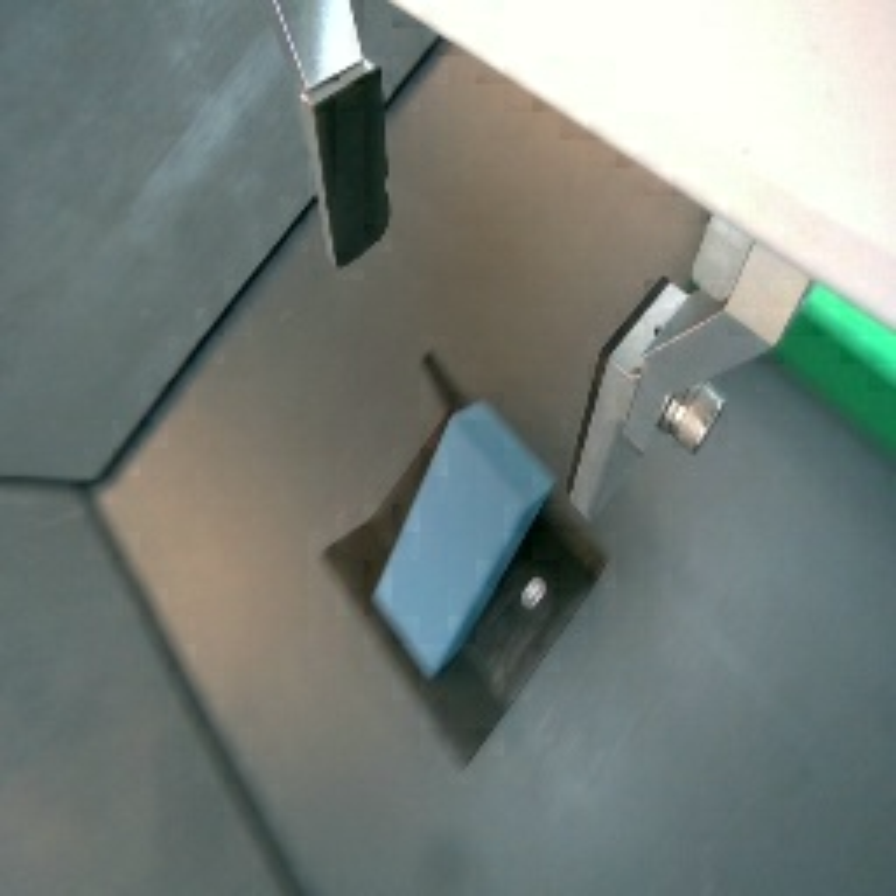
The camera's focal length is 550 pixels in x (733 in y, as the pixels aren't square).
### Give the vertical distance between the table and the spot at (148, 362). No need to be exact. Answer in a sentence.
It's 2 cm up.

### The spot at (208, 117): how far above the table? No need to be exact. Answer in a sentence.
Its height is 6 cm.

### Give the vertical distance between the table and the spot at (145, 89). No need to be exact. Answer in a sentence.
Its height is 8 cm.

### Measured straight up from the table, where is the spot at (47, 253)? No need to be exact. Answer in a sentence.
It's 7 cm up.

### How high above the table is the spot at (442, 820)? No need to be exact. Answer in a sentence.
Its height is 0 cm.

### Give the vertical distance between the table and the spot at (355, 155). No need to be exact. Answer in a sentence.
It's 21 cm up.

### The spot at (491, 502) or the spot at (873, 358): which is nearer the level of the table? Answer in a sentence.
It's the spot at (873, 358).

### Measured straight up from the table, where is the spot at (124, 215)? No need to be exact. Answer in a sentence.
Its height is 6 cm.

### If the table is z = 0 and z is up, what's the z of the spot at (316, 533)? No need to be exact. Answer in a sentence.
Its height is 0 cm.

